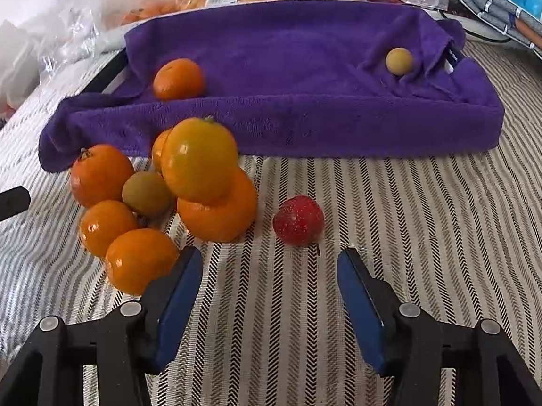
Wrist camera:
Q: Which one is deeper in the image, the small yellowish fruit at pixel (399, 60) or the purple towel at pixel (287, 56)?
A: The purple towel.
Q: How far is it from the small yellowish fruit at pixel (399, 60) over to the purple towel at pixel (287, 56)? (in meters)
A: 0.104 m.
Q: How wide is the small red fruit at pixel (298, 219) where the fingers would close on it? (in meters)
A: 0.024 m.
